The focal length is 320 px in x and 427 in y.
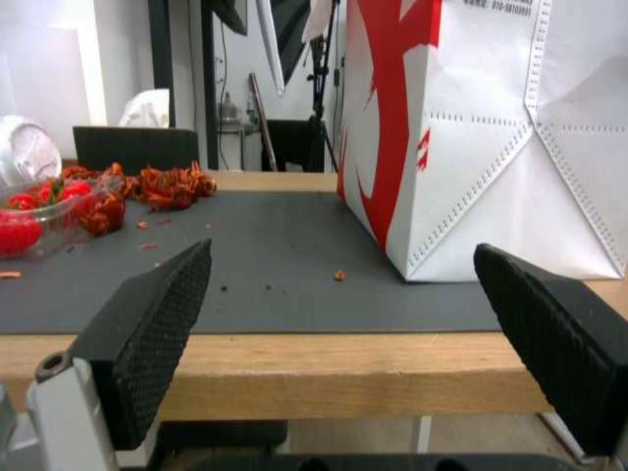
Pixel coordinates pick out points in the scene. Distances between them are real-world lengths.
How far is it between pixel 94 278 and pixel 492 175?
1.023 ft

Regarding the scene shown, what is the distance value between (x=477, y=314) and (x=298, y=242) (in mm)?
175

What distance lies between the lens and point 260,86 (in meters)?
2.812

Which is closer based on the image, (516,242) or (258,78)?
(516,242)

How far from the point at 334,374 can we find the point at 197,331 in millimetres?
83

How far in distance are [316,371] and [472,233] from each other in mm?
155

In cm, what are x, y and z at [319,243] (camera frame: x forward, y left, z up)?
(32.4, -0.5, -0.5)

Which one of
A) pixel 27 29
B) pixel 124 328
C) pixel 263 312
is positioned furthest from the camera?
pixel 27 29

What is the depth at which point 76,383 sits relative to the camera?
0.208 feet

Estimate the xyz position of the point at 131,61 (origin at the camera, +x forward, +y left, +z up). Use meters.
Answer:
(0.850, 0.493, 0.355)

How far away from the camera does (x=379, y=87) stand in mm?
282

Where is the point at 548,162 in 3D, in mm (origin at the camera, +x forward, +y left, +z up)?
(237, -176, 42)

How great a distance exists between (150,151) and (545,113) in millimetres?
701

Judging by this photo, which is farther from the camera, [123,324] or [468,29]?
[468,29]

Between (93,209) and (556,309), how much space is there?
391 mm

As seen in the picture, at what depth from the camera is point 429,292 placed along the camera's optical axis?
23.4 centimetres

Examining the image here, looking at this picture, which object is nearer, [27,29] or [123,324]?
[123,324]

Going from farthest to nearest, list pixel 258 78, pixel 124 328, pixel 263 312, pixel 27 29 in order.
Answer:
pixel 258 78, pixel 27 29, pixel 263 312, pixel 124 328

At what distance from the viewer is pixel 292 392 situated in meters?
0.160

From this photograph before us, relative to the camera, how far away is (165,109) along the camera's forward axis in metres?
0.726

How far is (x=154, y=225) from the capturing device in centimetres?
37.3

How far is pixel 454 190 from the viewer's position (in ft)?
0.765

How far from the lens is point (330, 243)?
1.066 feet
